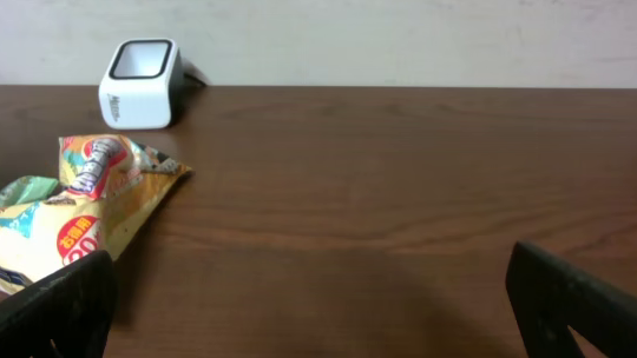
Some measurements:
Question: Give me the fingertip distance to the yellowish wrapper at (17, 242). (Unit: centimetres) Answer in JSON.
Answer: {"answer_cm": 21.8}

